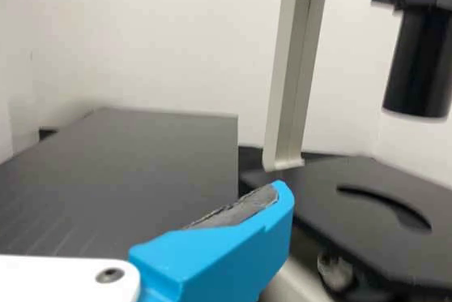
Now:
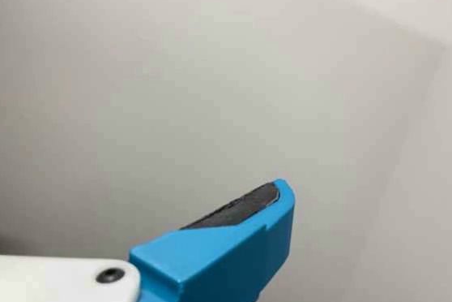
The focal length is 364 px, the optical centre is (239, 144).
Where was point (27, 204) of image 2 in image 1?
[106, 68]
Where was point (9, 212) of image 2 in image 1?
[95, 78]
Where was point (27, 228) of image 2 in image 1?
[112, 87]
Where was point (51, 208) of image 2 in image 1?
[124, 67]
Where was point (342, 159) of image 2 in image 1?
out of view
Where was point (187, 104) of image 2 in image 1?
out of view
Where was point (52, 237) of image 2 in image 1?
[132, 90]
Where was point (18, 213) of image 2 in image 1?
[102, 77]
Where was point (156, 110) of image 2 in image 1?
out of view
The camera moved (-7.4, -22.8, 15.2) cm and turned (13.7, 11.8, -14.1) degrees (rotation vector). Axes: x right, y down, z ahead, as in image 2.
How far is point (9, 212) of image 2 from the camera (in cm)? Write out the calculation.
Match in image 1: (95, 78)
Lens distortion: small
With the camera's turn undone = (95, 78) rotated by (-13.7, -11.8, 14.1) degrees = (17, 118)
Parallax in y = 118 - 212 = -94 px
Pixels from centre = 118 - 144 = -26 px
Depth = (focal length × move down - pixels from centre × move ahead) / parallax = (364 × (-22.8) - (-26) × 15.2) / (-94) = (-8299.2 - (-395.2)) / (-94) = -7904 / (-94) = 84.1 cm
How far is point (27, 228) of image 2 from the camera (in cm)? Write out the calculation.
Match in image 1: (112, 87)
Lens distortion: small
With the camera's turn undone = (112, 87) rotated by (-13.7, -11.8, 14.1) degrees = (33, 132)
Parallax in y = 132 - 228 = -96 px
Pixels from centre = 132 - 144 = -12 px
Depth = (focal length × move down - pixels from centre × move ahead) / parallax = (364 × (-22.8) - (-12) × 15.2) / (-96) = (-8299.2 - (-182.4)) / (-96) = -8116.8 / (-96) = 84.5 cm
